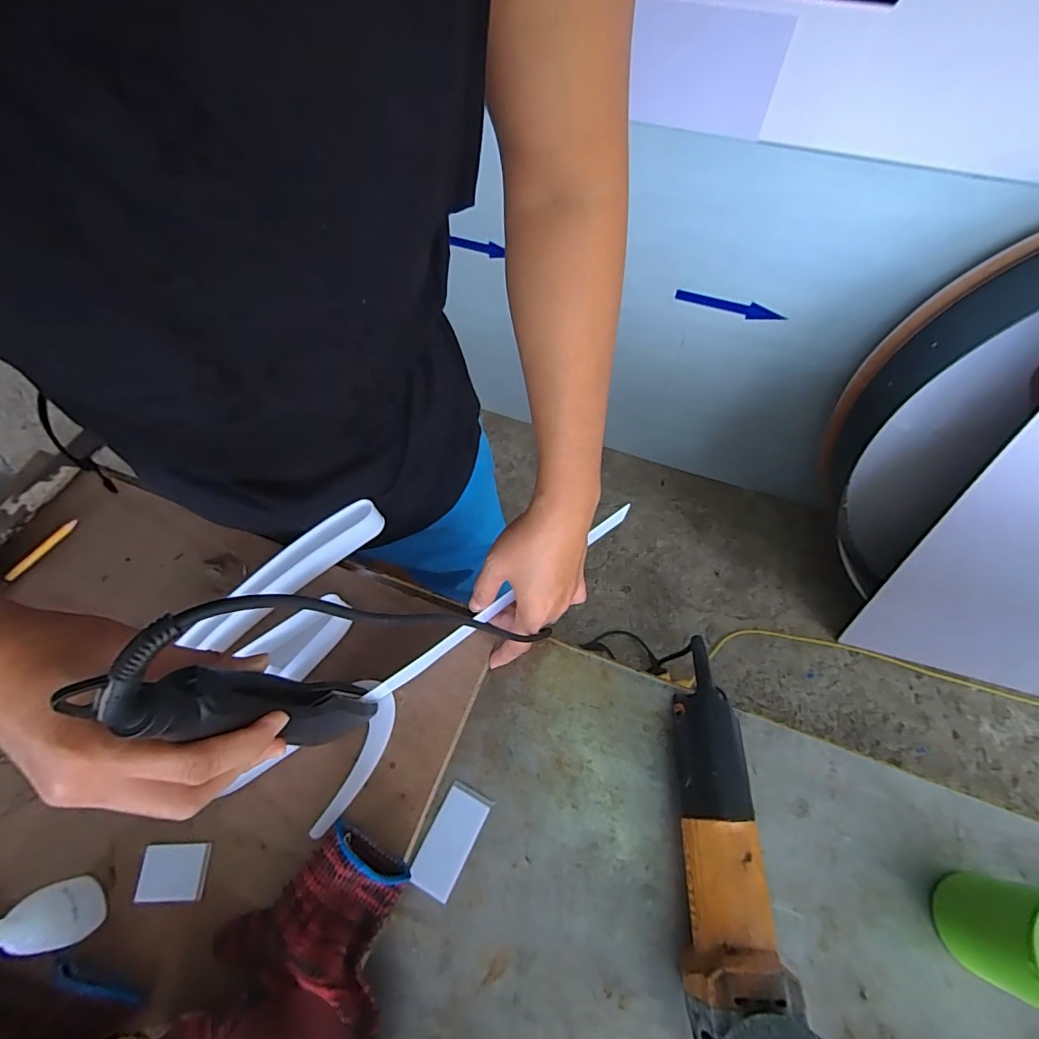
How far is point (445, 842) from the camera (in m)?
0.429
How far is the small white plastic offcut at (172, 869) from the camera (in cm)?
41.4
